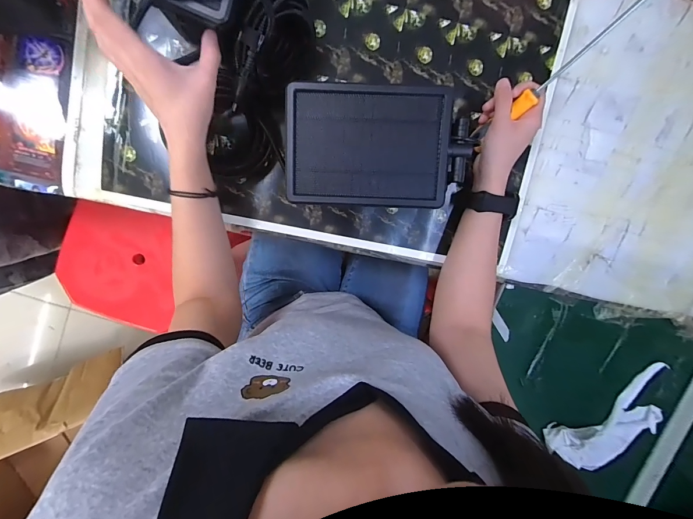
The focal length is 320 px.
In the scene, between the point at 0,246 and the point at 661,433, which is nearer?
the point at 661,433

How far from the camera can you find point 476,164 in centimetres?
44.3

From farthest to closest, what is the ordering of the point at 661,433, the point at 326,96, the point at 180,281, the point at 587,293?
the point at 661,433
the point at 587,293
the point at 180,281
the point at 326,96

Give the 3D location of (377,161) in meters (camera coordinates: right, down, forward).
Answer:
(0.031, -0.101, 0.332)

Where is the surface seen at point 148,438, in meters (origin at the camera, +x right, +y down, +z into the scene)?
(-0.122, 0.110, 0.198)

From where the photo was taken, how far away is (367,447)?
0.213m

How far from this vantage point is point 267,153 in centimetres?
42.2

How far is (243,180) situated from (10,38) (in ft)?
1.018

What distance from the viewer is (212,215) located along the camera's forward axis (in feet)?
1.280

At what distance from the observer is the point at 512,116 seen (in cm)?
40.6

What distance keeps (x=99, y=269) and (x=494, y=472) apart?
777mm

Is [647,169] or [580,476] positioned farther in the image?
[580,476]

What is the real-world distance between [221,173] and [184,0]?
0.193 metres

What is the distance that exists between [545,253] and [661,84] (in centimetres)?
27.2

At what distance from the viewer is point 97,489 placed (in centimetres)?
17.1

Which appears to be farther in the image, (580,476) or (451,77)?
(580,476)

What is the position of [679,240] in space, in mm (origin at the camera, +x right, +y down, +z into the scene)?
(501, -30, 492)

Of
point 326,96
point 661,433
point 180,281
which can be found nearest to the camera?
point 326,96

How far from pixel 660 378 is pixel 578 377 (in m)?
0.149

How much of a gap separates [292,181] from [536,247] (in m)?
0.382

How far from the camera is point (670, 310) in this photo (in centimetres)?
51.9

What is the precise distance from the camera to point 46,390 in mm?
987

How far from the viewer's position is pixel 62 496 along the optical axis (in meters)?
0.168
